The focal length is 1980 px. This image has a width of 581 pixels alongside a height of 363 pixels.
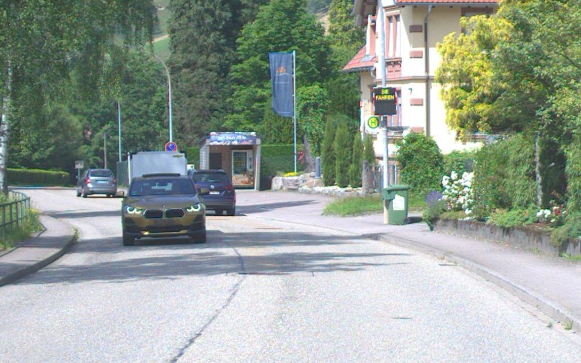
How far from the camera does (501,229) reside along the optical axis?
40.8m

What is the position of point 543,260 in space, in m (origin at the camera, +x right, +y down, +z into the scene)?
(3.95, 1.24, 30.75)

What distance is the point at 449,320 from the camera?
67.2ft

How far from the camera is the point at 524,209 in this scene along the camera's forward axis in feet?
131

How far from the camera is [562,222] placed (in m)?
36.6

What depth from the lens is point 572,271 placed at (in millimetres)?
27284

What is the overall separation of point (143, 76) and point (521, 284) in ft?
141

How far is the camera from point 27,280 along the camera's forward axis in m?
29.5

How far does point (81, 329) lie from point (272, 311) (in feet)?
8.67

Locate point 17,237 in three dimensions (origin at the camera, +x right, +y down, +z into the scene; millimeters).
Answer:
(-5377, 1105, 39295)

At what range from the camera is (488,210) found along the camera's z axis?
141 ft

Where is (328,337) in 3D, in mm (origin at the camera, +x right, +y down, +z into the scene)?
(357, 1462, 18633)

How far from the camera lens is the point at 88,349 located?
17672 mm

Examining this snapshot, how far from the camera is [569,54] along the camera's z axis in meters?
30.4

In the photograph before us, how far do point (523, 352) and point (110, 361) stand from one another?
140 inches
